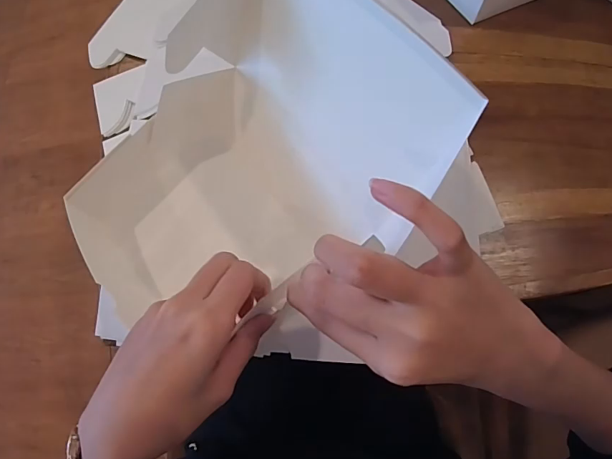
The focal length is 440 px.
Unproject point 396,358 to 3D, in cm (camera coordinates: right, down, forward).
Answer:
(4.1, 5.8, 19.0)

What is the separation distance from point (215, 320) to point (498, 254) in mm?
246

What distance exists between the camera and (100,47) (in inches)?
15.39

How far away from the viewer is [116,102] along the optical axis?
372mm

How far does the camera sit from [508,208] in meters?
0.357

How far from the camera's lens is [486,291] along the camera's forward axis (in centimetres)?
19.3

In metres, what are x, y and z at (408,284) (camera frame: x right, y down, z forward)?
(0.043, 0.023, 0.179)

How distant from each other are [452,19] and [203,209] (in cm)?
32.1

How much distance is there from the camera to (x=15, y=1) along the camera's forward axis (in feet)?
4.419

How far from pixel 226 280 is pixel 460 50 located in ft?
1.087

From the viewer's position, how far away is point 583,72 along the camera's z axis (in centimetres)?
40.2

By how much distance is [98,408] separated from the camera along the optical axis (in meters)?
0.204

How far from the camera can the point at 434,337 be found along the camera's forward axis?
186mm

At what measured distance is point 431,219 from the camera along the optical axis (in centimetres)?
16.9

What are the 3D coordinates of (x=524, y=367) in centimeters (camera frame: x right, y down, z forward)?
(11.7, 7.2, 20.5)
